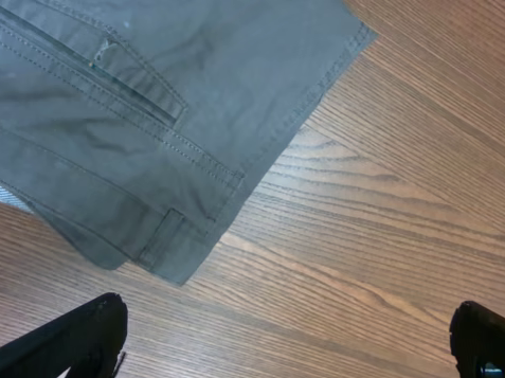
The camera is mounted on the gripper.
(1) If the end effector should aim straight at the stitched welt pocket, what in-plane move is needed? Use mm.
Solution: Adjust 137 mm left and 65 mm up.
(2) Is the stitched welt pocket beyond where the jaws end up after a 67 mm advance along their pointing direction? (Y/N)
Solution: Y
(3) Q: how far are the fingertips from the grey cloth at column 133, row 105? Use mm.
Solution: Something like 193 mm.
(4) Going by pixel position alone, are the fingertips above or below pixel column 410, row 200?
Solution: In the picture, the fingertips are below pixel column 410, row 200.
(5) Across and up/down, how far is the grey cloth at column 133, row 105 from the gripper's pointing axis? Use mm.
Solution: Move 105 mm left and 23 mm up.
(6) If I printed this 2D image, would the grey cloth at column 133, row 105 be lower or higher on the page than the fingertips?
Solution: In the 2D image, the grey cloth at column 133, row 105 appears higher than the fingertips.
